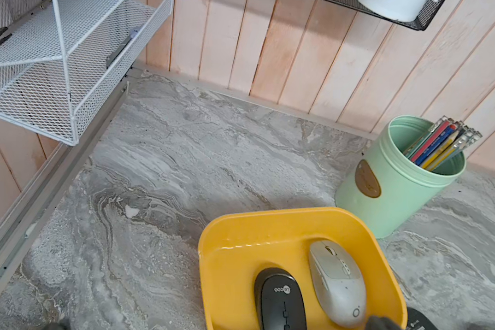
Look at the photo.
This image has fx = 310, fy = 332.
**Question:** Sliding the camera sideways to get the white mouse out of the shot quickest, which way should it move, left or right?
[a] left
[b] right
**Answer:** [a]

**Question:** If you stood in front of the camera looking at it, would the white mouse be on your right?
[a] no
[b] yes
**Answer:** [a]

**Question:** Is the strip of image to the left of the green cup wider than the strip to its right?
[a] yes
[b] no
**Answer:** [a]

